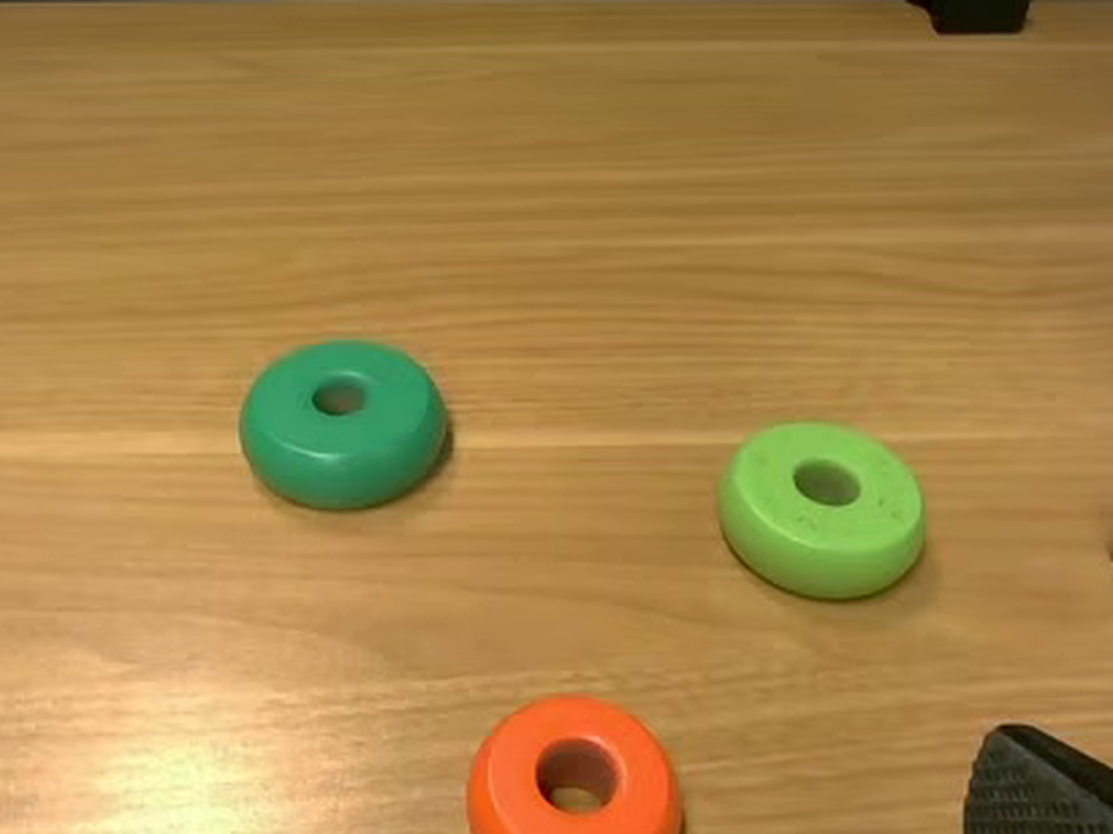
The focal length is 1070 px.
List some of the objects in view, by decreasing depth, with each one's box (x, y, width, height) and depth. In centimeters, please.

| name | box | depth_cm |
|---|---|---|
| teal green ring | [239, 340, 209, 171] | 29.0 |
| teal green ring | [719, 424, 207, 176] | 26.6 |

